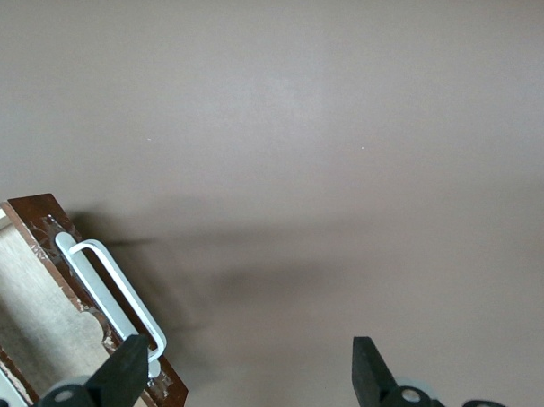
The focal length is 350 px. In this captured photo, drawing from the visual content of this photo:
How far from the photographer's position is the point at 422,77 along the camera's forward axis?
0.531 metres

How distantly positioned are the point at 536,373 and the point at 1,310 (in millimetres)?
866

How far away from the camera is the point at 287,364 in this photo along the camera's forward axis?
2.013 feet

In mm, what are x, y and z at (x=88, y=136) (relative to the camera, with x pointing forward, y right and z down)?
(538, -283, -103)

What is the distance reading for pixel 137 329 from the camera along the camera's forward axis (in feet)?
1.414

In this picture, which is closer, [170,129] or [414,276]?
[170,129]

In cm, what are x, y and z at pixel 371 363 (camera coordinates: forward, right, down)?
(12.1, 3.5, 5.7)

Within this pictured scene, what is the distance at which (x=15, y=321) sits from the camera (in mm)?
444

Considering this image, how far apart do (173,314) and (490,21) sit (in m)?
0.679

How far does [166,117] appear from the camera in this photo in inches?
21.08

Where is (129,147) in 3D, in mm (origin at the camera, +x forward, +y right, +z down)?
(542, -221, -87)

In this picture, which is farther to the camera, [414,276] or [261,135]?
[414,276]

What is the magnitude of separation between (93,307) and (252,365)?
0.333m

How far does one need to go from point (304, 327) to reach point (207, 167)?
32.1 centimetres

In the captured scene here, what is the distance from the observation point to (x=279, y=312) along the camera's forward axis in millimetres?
596

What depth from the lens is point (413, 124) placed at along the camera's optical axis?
1.782ft

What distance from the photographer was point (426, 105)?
538 mm

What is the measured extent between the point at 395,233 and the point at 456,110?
0.214 m

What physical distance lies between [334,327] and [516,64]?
1.670ft

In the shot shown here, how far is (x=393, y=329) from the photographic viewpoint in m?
0.605

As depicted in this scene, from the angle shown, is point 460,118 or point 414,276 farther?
point 414,276
